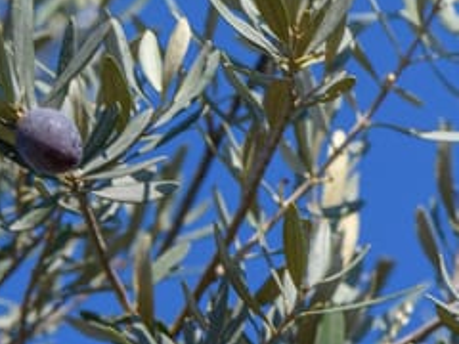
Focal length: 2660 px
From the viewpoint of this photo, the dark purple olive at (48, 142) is 80 cm away.
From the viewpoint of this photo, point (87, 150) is 83 cm away.
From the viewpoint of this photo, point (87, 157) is 83 cm away.
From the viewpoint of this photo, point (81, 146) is 82 cm away.
